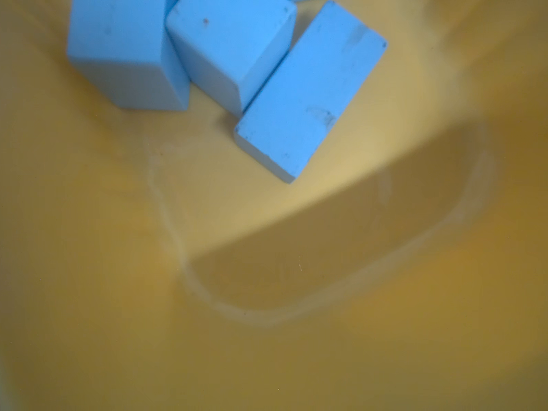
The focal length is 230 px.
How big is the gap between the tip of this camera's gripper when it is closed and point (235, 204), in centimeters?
5.2

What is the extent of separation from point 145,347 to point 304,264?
6.3 cm

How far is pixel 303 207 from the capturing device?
0.100m

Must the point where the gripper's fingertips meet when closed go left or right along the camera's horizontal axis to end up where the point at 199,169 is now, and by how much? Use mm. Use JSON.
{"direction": "left", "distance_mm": 22}

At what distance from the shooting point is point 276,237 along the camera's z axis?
3.84 inches

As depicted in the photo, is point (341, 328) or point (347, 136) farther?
point (347, 136)

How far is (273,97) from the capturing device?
0.085 metres

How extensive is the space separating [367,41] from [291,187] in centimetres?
5.8

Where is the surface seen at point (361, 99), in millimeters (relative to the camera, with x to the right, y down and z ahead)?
(38, -43, 105)

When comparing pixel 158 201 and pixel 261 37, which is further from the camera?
pixel 158 201

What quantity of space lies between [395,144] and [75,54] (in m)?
0.121

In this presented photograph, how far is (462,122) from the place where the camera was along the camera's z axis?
4.33 inches

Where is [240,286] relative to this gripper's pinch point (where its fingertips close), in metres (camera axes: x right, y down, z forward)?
(-0.005, -0.020, 0.000)

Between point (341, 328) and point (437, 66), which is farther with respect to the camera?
point (437, 66)

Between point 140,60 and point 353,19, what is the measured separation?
78mm

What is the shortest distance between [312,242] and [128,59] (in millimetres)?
89

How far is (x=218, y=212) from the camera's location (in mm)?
95

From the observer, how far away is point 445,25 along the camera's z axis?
106 millimetres

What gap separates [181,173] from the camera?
95 millimetres

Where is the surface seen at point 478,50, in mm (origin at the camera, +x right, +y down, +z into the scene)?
(81, -58, 101)

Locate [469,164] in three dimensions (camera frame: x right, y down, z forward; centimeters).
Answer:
(8.4, -1.7, 10.9)

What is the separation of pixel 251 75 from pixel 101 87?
0.056m

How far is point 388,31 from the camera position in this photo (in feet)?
0.357

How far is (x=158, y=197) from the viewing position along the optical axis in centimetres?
9.3
